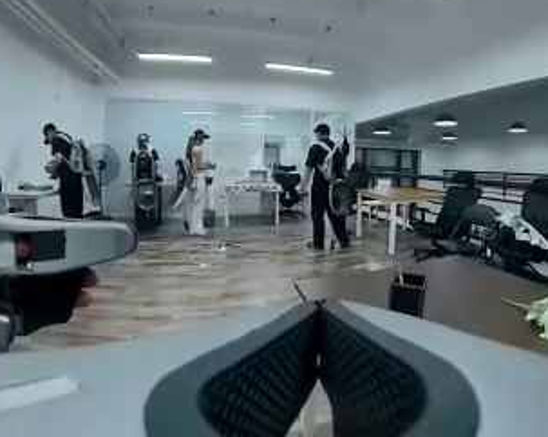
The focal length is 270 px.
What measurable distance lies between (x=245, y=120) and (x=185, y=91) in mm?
1399

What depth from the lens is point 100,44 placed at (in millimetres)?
4329

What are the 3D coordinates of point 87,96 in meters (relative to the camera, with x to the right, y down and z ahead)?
(-3.796, -2.237, 4.724)

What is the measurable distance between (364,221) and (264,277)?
9.971 ft

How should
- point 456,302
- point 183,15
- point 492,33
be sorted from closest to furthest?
point 456,302 → point 492,33 → point 183,15

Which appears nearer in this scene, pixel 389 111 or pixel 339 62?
pixel 389 111

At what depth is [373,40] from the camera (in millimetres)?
4508

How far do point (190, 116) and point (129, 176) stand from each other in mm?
1782

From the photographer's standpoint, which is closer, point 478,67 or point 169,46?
point 478,67

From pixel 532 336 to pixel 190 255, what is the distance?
3.516 metres

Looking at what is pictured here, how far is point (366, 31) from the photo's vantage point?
13.777 ft

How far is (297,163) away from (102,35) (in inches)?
189.46

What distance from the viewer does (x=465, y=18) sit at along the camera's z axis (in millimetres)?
2516

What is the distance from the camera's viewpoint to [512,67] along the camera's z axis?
6.828ft

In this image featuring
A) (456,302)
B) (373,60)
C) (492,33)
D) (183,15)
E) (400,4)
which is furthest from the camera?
(373,60)

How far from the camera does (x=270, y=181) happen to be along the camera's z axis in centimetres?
522.4

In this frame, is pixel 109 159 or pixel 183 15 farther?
pixel 109 159

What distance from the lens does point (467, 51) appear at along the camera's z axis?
2643 millimetres

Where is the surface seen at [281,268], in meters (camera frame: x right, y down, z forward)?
(0.077, 0.580, 3.226)

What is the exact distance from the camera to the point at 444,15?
286.2 centimetres

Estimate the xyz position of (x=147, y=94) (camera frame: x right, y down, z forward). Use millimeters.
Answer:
(-2717, -2462, 5216)

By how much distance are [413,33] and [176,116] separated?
486.9 cm

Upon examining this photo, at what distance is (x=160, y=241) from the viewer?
415.1 cm
